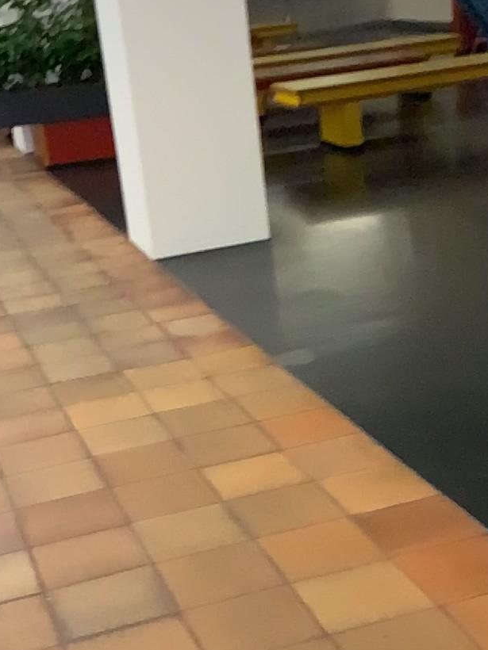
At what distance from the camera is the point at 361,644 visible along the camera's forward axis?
250cm

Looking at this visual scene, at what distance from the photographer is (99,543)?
121 inches

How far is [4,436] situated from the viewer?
386 centimetres

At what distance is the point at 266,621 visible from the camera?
263 centimetres

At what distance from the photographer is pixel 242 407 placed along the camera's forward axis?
390 centimetres

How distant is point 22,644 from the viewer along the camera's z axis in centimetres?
265

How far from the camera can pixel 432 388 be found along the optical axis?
3845 millimetres

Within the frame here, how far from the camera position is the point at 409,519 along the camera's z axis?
302 cm

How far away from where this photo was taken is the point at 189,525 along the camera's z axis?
313 cm
